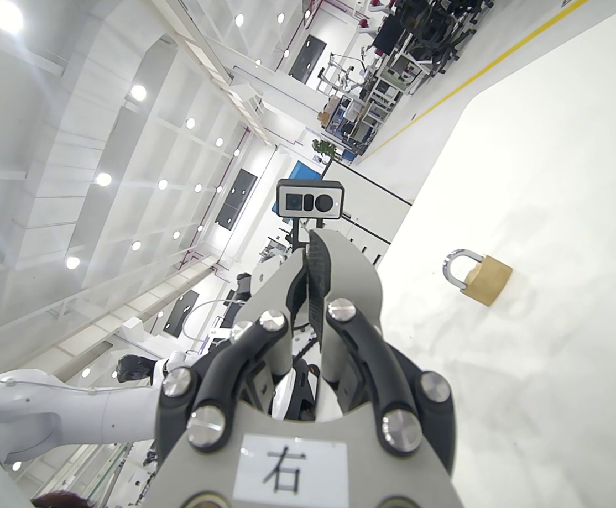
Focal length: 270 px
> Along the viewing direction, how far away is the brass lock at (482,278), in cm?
The brass lock at (482,278) sits about 26.0 cm away.
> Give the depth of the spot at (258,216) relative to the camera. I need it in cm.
The depth is 621.3 cm.
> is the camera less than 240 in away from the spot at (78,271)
Yes
